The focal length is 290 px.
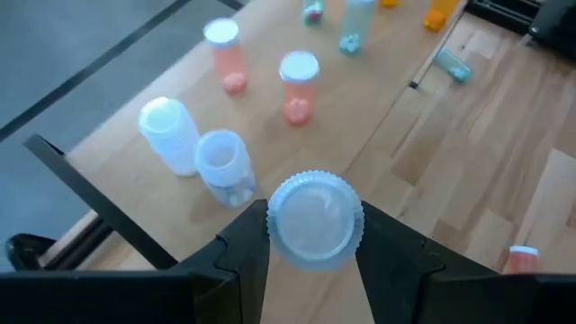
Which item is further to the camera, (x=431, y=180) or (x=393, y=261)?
(x=431, y=180)

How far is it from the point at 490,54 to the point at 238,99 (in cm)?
46.5

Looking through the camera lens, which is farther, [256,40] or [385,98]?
[256,40]

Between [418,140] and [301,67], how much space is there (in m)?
0.278

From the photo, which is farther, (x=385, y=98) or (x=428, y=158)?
(x=428, y=158)

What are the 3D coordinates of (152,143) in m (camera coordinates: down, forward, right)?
(-0.014, 0.191, -0.090)

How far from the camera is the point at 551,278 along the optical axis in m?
0.037

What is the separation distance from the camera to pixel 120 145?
0.800 feet

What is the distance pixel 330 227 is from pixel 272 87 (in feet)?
0.657

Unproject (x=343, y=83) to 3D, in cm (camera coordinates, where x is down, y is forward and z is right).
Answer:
(-7.6, 27.2, 5.0)

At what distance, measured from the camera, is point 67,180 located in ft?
0.650

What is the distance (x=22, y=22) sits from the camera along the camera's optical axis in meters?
1.700

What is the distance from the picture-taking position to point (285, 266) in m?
0.341

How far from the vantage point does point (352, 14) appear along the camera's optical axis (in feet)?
0.838

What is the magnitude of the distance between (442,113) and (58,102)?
1748mm

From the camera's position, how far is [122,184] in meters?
0.229

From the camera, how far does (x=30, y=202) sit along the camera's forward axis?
1.237 metres
